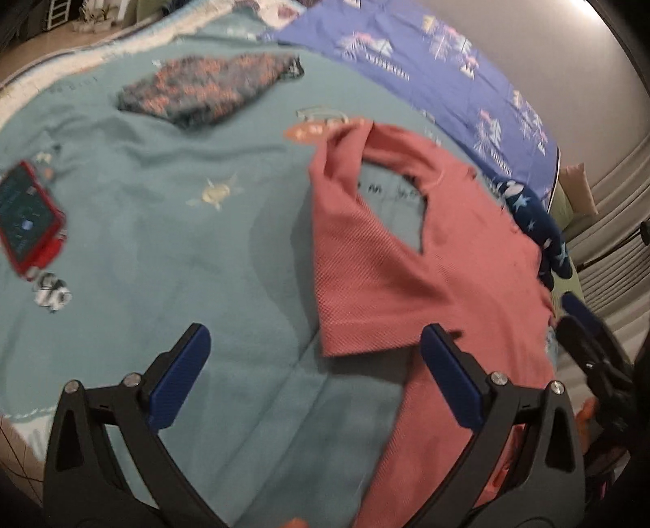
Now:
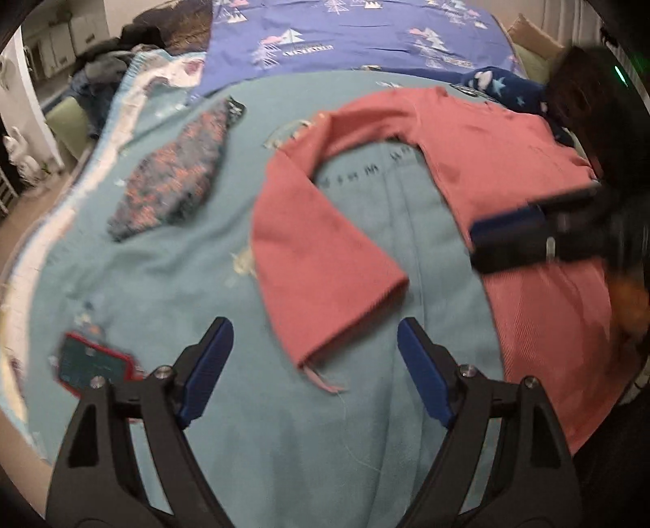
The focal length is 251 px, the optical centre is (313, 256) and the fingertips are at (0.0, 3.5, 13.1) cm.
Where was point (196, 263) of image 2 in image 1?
[172, 169]
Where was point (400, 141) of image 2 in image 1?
[413, 185]
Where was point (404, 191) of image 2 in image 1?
[392, 222]
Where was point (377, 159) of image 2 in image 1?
[385, 184]
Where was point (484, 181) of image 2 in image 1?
[462, 262]
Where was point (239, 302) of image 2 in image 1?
[189, 225]
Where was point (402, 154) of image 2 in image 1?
[409, 195]
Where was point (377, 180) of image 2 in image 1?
[374, 200]
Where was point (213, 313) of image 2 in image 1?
[159, 222]
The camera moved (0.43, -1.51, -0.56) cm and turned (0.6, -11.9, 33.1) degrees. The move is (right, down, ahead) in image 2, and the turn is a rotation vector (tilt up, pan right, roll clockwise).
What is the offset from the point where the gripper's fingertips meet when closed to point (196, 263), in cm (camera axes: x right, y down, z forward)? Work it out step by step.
In image 1: (172, 169)
Lens distortion: too large to triangulate
Depth: about 25.5 cm
Right of the camera: about -13.0 cm
Down from the camera: about 0.8 cm
From the fingertips = (right, down, depth) - fingertips = (-13.0, 0.8, 25.5) - (0.0, 3.5, 13.1) = (-13.0, -2.7, 12.4) cm
If I closed now, would that point be between the fingertips? no
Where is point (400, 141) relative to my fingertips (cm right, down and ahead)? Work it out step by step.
In image 1: (413, 185)
Lens distortion: too large to triangulate
Depth: about 23.2 cm
Right of the camera: about 9.1 cm
Down from the camera: about -12.0 cm
From the fingertips = (right, down, depth) - fingertips = (9.1, -12.0, 23.2) - (0.0, 3.5, 13.1) = (9.1, -15.5, 10.1) cm
If I closed now, would that point be between the fingertips? no
